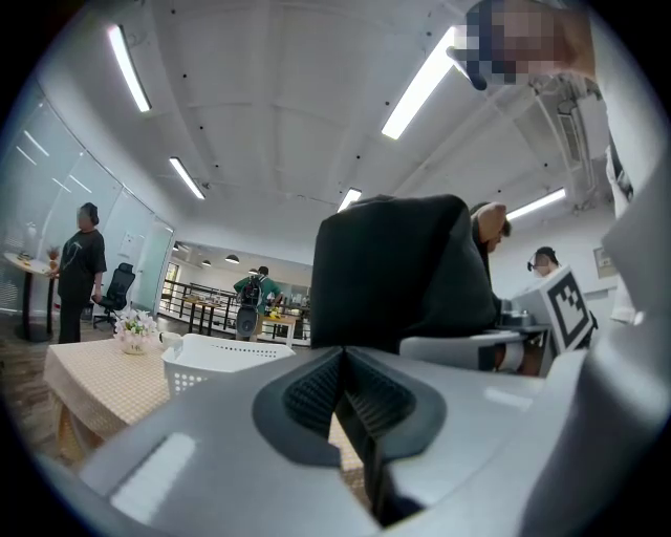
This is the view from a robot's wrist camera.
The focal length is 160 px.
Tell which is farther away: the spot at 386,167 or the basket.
Comparing the basket and the spot at 386,167, the more distant object is the spot at 386,167.
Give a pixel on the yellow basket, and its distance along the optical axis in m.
No yellow basket in view, so I can't say.
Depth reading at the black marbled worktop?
I don't see any black marbled worktop in this image.
